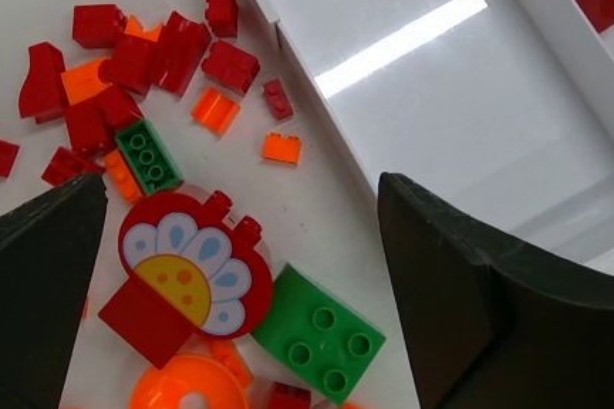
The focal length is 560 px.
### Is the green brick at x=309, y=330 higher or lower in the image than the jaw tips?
Lower

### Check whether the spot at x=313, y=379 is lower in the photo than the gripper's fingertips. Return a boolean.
True

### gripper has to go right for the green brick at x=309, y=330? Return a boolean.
True

